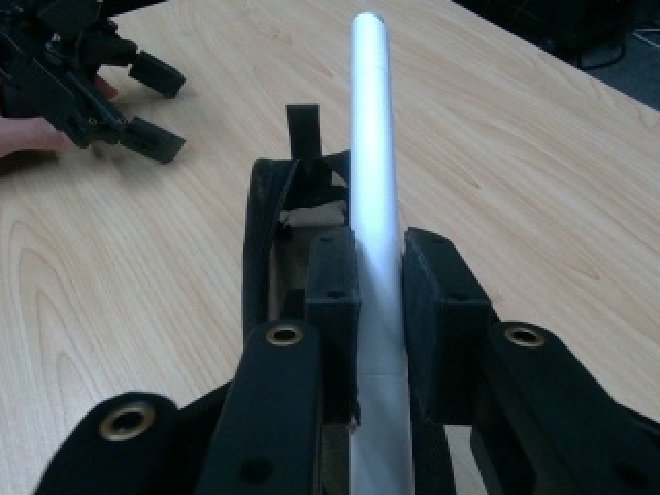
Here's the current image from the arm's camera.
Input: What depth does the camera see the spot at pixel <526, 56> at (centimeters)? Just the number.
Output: 43.3
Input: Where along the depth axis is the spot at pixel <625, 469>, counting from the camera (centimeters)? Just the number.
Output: 4.8
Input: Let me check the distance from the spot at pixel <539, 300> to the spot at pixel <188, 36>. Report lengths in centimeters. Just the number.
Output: 41.7
